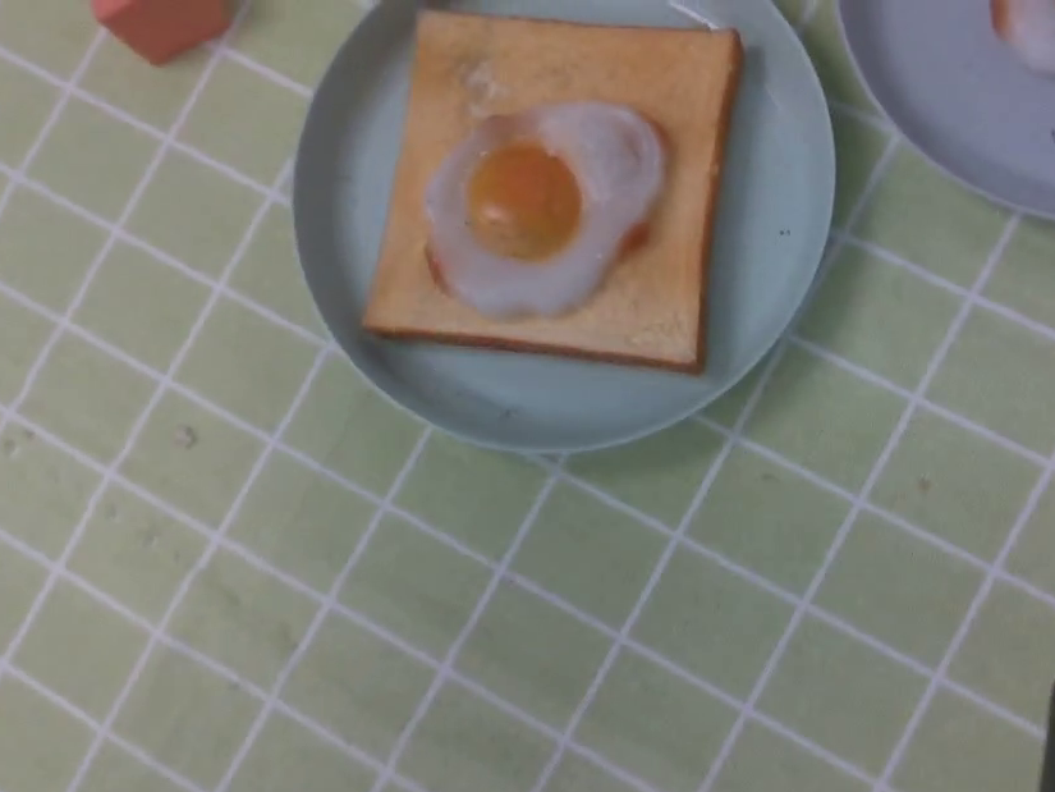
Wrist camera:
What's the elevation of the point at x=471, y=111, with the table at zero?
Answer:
Approx. 20 millimeters
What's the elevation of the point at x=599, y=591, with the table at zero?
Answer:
Approx. 0 millimeters
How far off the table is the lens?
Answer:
Approx. 386 millimeters
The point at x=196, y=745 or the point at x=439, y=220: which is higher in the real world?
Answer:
The point at x=439, y=220
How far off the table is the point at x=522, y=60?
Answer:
Approx. 20 millimeters
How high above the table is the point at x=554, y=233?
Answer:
Approx. 26 millimeters
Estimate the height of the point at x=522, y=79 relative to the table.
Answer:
Approx. 20 millimeters
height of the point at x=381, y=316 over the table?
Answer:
Approx. 20 millimeters
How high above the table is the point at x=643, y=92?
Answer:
Approx. 19 millimeters
